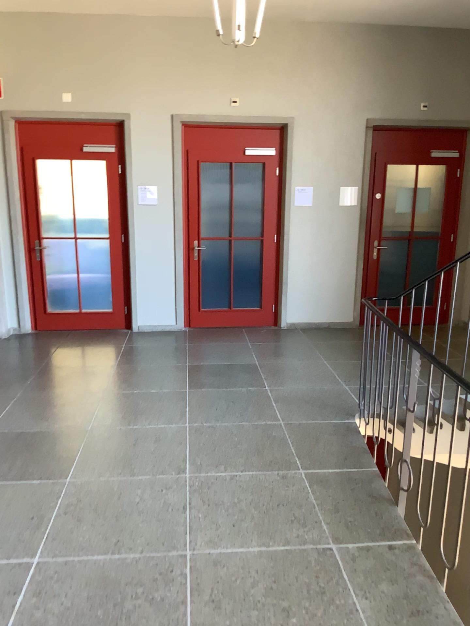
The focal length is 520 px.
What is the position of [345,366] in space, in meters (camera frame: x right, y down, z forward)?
(1.07, 0.58, 4.97)

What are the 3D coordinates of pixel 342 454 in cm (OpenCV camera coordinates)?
(69, 95, 329)

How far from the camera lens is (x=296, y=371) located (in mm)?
4836

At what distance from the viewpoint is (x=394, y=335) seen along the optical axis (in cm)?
308

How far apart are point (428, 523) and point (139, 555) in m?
1.33

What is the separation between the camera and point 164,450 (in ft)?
11.0

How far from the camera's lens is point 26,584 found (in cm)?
219

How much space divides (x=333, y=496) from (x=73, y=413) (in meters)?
2.05

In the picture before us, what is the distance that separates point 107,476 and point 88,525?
1.49 ft

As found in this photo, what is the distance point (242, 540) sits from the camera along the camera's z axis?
248 centimetres

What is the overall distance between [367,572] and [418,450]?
599 mm

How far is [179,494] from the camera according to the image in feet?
9.37

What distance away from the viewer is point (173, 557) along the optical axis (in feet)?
7.73

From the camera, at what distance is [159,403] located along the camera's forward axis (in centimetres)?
409

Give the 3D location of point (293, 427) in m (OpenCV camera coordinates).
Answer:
(0.43, 0.87, 3.68)

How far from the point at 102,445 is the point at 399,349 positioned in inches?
77.9

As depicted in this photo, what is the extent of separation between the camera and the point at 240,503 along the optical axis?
2773mm
